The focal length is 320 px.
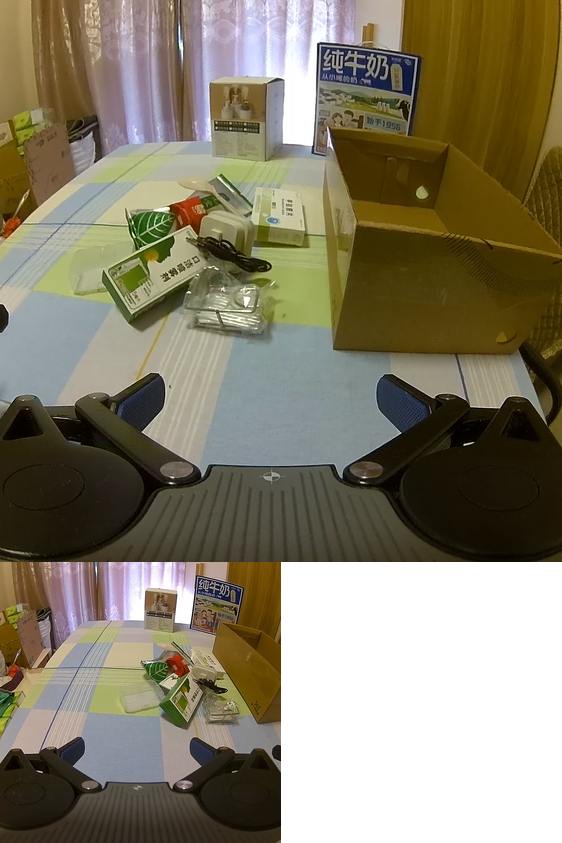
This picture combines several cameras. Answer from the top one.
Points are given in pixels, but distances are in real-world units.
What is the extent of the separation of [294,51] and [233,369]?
4.822 feet

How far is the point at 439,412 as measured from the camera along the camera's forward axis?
7.6 cm

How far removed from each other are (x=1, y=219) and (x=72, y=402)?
1149 millimetres

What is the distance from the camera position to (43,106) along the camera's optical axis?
4.326 ft

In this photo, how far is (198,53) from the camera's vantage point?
1204 mm

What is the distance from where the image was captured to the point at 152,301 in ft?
0.945

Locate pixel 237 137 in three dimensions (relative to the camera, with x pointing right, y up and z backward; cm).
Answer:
(-8.8, 30.3, -63.4)

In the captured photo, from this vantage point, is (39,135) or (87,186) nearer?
(87,186)

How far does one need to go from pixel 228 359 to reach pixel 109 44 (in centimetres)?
175.4

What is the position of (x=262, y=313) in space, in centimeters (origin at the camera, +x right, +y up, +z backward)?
(-1.7, -2.9, -29.2)

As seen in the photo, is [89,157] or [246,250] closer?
[246,250]

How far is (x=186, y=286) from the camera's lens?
0.337 m

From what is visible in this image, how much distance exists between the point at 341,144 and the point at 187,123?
4.024ft

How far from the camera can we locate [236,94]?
22.57 inches

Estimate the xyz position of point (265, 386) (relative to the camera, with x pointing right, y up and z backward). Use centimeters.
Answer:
(-1.2, -8.4, -24.9)

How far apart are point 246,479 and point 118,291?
265 millimetres

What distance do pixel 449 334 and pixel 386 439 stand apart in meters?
0.109

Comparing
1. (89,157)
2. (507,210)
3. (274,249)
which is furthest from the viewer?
(89,157)

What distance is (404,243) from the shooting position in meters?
0.208

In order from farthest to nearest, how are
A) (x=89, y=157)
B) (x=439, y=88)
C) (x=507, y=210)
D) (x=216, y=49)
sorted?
1. (x=89, y=157)
2. (x=216, y=49)
3. (x=439, y=88)
4. (x=507, y=210)

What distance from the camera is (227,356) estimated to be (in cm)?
27.1

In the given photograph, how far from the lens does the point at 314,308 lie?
0.324m

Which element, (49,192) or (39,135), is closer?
(39,135)
